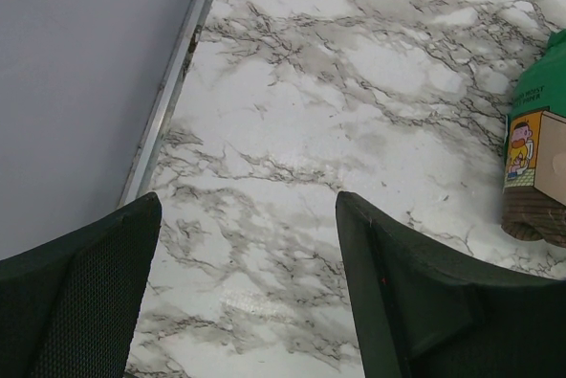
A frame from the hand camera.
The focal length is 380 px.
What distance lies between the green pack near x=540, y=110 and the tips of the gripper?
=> Approximately 24.6 centimeters
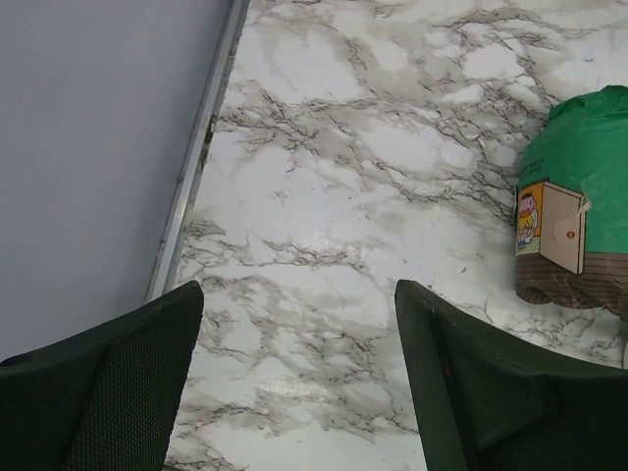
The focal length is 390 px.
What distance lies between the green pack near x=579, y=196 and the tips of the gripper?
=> Approximately 23.2 centimeters
